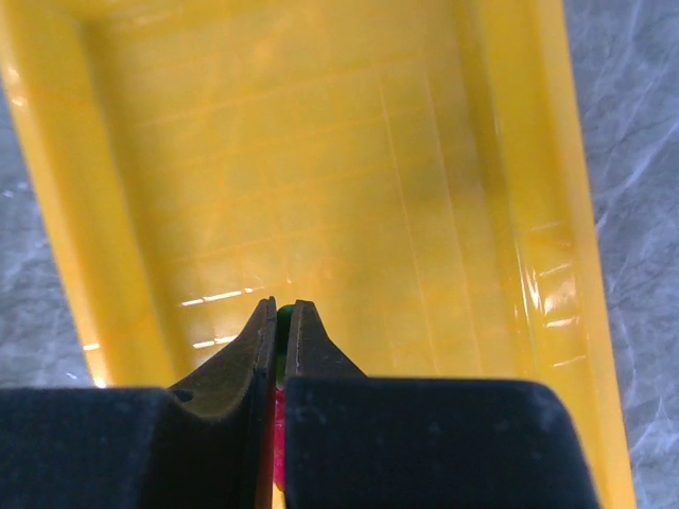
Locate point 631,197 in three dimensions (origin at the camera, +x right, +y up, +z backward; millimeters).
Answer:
(167, 33, -273)

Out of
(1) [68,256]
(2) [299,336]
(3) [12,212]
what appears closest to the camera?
(2) [299,336]

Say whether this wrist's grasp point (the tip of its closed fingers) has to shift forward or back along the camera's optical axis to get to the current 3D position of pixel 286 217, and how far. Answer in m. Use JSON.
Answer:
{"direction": "forward", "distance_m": 0.121}

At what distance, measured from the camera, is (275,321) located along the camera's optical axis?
11.9 centimetres

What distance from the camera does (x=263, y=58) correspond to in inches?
10.06

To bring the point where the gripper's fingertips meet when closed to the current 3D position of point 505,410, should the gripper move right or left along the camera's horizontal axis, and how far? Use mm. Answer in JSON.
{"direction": "right", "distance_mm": 28}

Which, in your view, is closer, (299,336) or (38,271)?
(299,336)

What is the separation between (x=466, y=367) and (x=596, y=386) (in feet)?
0.25

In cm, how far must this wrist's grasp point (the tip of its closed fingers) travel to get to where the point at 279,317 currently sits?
2.4

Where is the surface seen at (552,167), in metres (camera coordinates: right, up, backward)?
(0.096, 0.040, -0.215)

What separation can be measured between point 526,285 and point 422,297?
5.9cm

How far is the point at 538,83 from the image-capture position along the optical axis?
0.687 ft

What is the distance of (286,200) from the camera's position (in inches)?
10.55

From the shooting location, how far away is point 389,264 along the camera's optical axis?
0.28 metres

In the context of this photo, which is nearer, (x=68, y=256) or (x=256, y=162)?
(x=68, y=256)

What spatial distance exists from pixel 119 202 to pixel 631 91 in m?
0.29

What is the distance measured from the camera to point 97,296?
217mm

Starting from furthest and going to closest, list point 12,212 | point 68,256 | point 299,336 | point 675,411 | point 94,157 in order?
point 675,411 > point 12,212 > point 94,157 > point 68,256 > point 299,336

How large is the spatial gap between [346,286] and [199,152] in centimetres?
11.7

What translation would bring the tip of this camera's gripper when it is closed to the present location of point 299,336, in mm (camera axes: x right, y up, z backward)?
(7, -1, 42)

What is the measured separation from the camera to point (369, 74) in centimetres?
25.8

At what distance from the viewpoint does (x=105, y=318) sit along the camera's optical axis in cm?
22.0

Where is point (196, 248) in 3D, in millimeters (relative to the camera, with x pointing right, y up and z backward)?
(-85, 3, -270)

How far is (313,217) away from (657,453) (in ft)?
0.85

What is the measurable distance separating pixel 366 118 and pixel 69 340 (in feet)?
0.75

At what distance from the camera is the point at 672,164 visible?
0.27 m
